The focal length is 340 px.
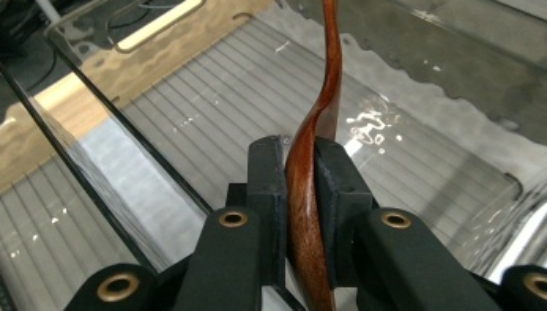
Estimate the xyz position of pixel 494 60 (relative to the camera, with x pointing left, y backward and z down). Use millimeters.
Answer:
(-129, -201, -56)

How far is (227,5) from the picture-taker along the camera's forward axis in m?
0.281

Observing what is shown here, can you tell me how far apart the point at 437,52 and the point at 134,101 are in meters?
0.220

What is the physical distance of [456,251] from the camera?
0.191 meters

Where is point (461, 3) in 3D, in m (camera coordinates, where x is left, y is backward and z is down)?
(-0.106, -0.192, -0.085)

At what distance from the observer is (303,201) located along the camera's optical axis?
8.6 centimetres

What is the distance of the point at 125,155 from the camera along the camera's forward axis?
0.238m

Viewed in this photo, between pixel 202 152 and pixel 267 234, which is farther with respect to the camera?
pixel 202 152

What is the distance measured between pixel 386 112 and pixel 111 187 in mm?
194

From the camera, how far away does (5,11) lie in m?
1.390

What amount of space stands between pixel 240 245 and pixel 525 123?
8.95 inches

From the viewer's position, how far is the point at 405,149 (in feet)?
0.733

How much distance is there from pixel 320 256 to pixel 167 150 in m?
0.181

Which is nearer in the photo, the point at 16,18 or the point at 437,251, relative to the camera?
the point at 437,251

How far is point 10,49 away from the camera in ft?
3.749

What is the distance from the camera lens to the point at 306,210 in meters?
0.085

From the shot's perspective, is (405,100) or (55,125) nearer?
(55,125)
